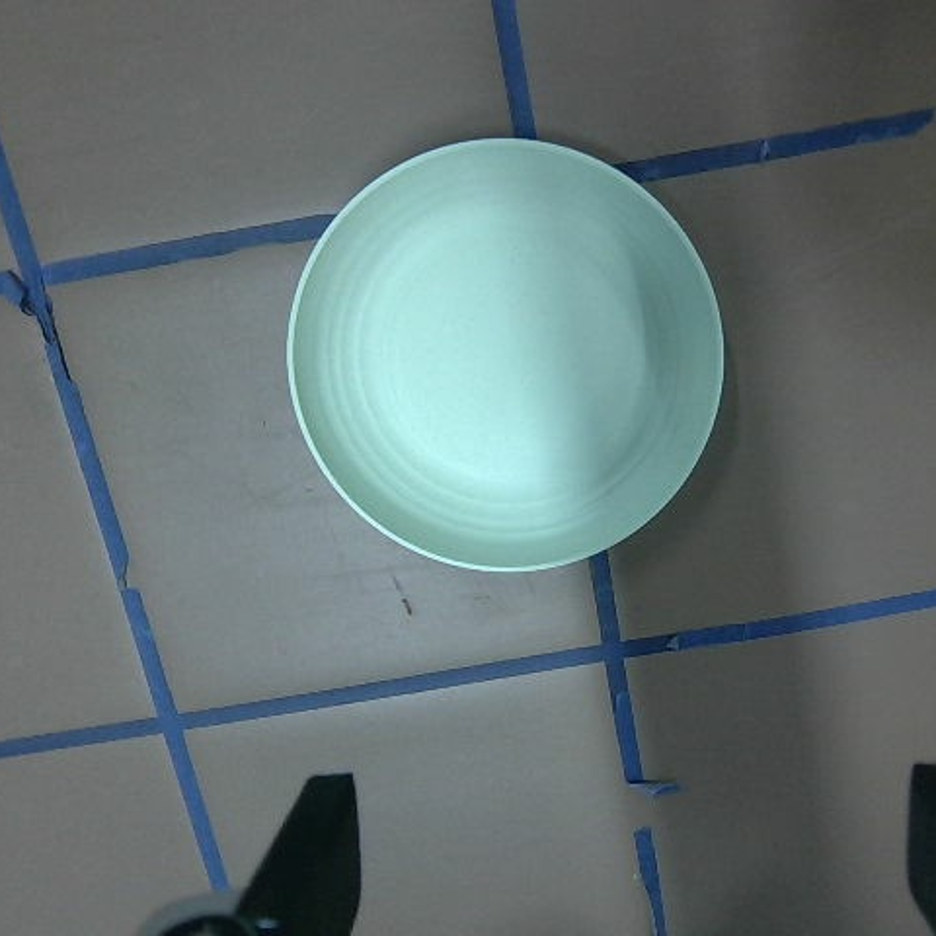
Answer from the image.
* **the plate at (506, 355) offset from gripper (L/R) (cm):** left by 4
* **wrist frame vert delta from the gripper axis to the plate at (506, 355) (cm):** up by 8
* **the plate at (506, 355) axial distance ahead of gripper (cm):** 28
